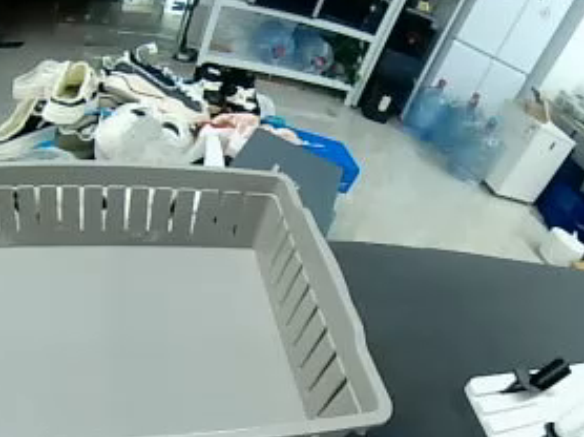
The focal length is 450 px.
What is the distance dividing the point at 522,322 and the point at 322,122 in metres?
2.529

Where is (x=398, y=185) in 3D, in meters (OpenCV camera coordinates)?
(0.588, -0.193, 2.454)

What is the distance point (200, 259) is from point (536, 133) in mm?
2735

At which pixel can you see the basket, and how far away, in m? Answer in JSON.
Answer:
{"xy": [314, 314], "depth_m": 0.310}

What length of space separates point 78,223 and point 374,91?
3097 mm

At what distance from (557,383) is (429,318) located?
6.28 inches

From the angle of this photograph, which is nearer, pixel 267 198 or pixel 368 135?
pixel 267 198

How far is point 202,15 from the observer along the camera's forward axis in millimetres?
3122

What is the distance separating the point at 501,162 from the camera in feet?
9.047

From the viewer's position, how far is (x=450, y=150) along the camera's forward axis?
2.984 metres

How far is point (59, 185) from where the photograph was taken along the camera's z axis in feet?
1.090

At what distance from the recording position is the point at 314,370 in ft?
0.974

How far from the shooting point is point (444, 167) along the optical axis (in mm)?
2935

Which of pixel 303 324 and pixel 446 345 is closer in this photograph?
pixel 303 324

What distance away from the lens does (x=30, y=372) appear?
25.9 centimetres

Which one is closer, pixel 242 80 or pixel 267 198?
pixel 267 198

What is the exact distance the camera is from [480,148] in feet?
8.964

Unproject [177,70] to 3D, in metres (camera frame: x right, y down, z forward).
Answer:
(-0.802, -1.039, 2.882)
